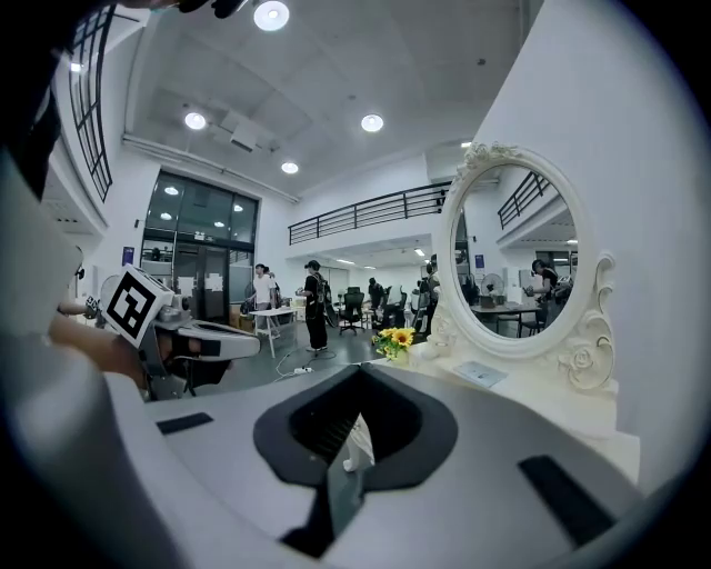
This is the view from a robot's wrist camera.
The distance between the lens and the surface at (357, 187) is 16 ft.
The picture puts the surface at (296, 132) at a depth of 11 ft.
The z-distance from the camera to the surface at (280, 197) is 18 ft.
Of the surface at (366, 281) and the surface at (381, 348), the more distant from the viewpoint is the surface at (366, 281).
